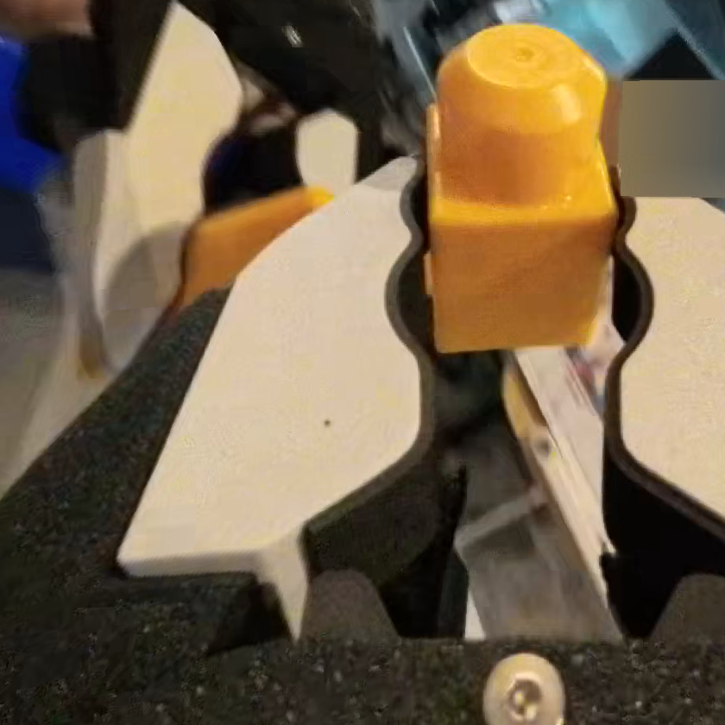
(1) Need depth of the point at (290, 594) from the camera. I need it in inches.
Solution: About 3 inches.
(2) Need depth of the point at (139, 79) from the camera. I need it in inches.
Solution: About 7 inches.
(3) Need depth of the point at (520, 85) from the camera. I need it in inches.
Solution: About 4 inches.
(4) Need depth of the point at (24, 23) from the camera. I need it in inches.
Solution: About 9 inches.
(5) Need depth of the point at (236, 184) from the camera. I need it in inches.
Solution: About 9 inches.
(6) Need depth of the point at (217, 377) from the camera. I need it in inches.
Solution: About 3 inches.
